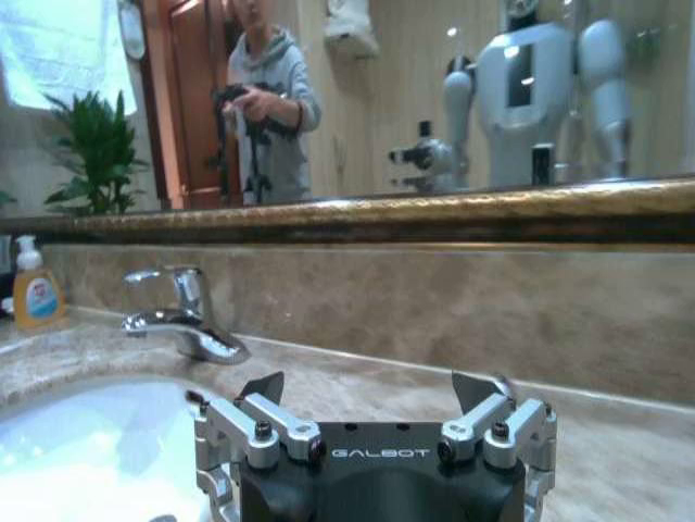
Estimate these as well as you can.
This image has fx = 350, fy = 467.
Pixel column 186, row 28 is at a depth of 2.00 m.
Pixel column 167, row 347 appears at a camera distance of 0.63 m.
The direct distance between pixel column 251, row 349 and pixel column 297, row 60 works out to 1.15 m.
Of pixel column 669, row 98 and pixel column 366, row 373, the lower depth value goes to pixel column 366, row 373.
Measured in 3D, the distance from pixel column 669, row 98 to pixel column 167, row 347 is 2.56 m.
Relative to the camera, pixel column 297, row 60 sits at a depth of 1.46 m.
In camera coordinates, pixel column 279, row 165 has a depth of 1.46 m.
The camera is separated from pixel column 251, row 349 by 0.60 m.
